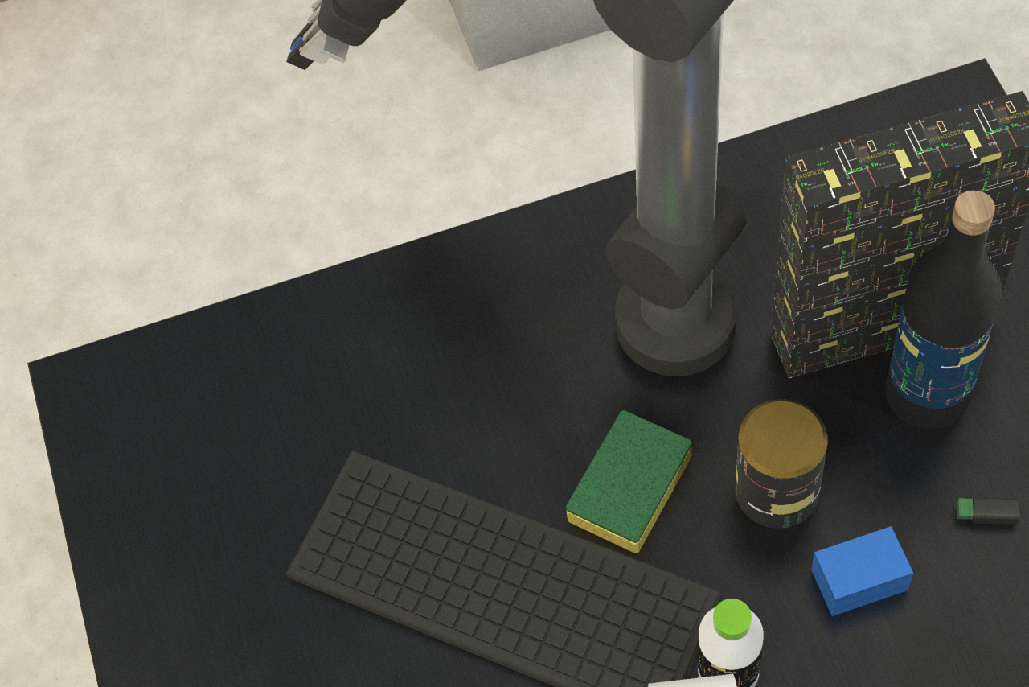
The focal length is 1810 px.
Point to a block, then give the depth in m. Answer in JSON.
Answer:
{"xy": [862, 570], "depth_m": 1.523}

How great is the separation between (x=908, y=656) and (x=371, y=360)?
55.8 cm

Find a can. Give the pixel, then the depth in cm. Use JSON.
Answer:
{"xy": [780, 462], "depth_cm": 150.1}

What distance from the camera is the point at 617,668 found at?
1.52 metres

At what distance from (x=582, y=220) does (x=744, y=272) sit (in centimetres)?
16.7

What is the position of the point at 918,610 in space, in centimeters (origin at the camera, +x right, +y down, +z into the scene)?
(34.4, 22.8, 154.3)

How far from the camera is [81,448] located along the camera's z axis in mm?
1685

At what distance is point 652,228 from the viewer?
4.951ft

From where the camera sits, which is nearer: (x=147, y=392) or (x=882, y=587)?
(x=882, y=587)

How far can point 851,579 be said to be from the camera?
59.83 inches

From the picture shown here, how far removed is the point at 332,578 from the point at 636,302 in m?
0.38

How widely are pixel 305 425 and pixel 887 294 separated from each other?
542 mm

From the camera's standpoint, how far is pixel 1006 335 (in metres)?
1.67

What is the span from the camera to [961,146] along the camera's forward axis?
1433 mm

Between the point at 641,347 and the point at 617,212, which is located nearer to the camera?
the point at 641,347

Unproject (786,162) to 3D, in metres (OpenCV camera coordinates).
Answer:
(0.217, -0.145, 1.444)

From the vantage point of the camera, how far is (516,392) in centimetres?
167.8

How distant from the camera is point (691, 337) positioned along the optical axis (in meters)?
1.65

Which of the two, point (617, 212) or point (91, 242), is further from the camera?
point (91, 242)
